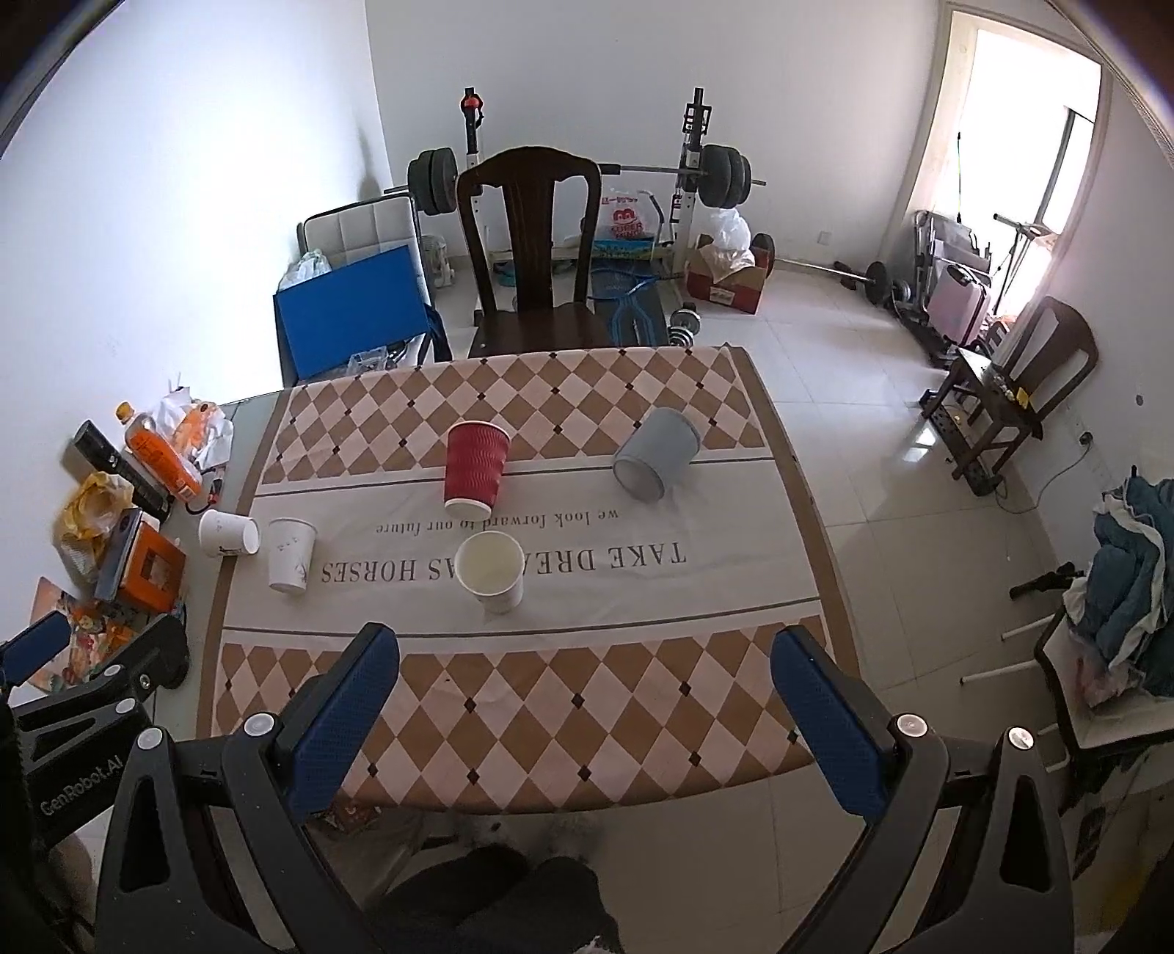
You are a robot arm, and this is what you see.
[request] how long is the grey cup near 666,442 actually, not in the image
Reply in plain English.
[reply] 4.8in.
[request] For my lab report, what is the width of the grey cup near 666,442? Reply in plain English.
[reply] Maybe 3.1in.
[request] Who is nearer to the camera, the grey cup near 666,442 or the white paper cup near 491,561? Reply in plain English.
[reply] Pretty sure it's the white paper cup.
